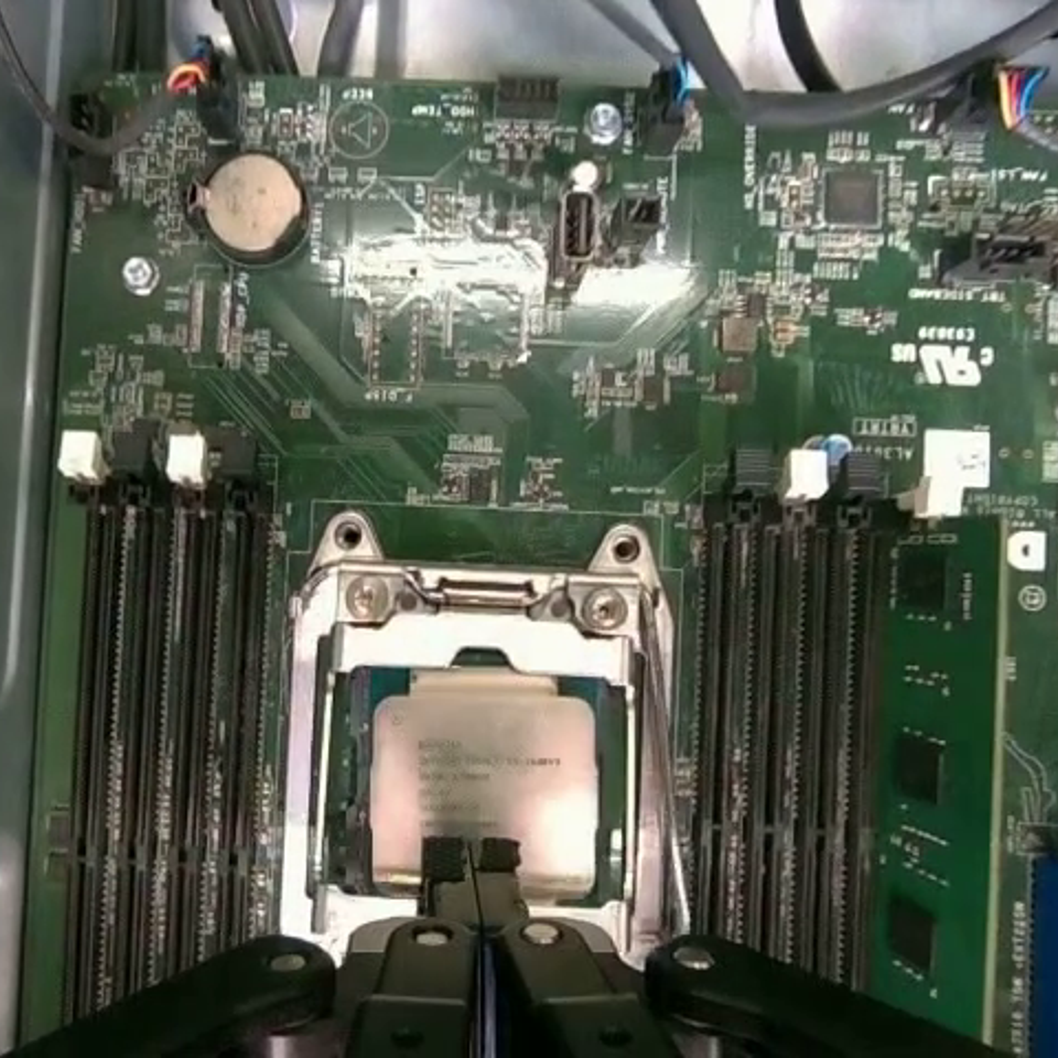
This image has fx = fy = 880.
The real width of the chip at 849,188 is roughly 0.4 inches.
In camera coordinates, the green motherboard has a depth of 7.0 inches.
